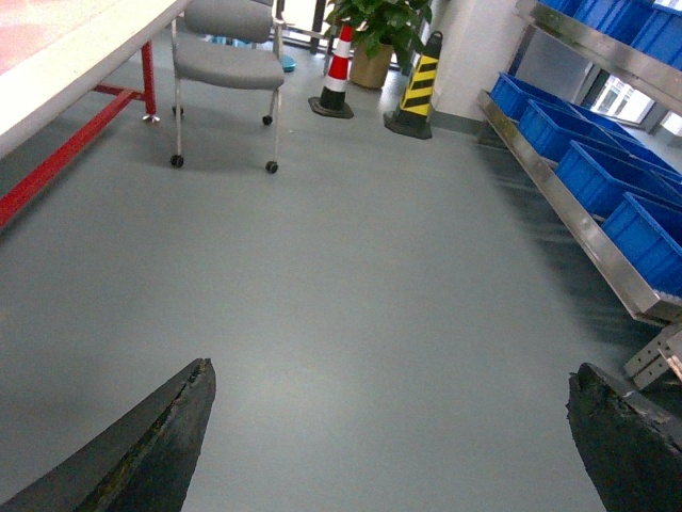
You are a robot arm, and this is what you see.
Question: camera to point column 648, row 356 distance pls
Give it in feet. No need to be exact.
Answer: Roughly 5 feet.

Question: camera to point column 265, row 28 distance pls
Give it in feet. No need to be exact.
Answer: Roughly 7 feet.

Question: camera to point column 651, row 209 distance pls
Give it in feet. No need to be exact.
Answer: Roughly 6 feet.

Question: camera to point column 628, row 379 distance pls
Give it in feet. No need to be exact.
Answer: Roughly 5 feet.

Question: camera to point column 628, row 169 distance pls
Give it in feet. No need to be exact.
Answer: Roughly 7 feet.

Question: camera to point column 616, row 52 distance pls
Give it in feet. No need to be exact.
Answer: Roughly 6 feet.

Question: Measure point column 648, row 356 to point column 651, row 209, straight line. Give it in feet. No need to be exact.
Answer: About 2 feet apart.

Question: Based on this photo, what's the distance between point column 628, row 169 and point column 265, row 28, in feet? No need to be exact.
Answer: About 6 feet apart.

